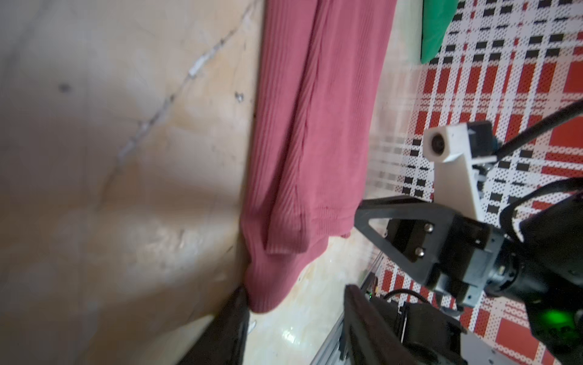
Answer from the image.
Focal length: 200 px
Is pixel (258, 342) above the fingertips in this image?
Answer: no
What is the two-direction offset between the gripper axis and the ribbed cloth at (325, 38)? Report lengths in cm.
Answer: right 1.5 cm; up 10.0 cm
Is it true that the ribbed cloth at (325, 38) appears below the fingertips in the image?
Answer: no
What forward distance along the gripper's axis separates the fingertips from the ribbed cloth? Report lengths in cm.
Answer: about 4.6 cm
